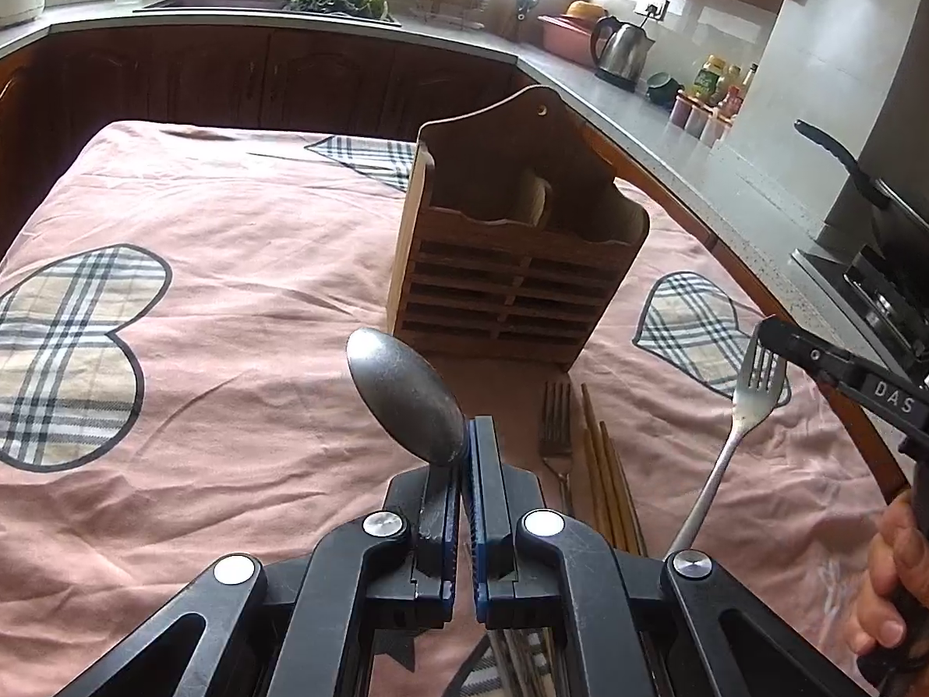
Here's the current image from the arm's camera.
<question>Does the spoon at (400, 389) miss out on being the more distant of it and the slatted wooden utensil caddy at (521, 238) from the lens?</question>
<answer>Yes.</answer>
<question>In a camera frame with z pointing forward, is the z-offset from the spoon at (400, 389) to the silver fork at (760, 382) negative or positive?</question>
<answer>Positive.</answer>
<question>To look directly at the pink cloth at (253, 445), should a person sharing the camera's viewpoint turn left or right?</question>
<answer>Left.</answer>
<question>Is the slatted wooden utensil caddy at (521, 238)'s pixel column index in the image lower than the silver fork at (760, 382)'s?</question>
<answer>Yes.</answer>
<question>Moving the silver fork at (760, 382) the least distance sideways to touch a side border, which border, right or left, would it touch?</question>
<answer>Right.</answer>
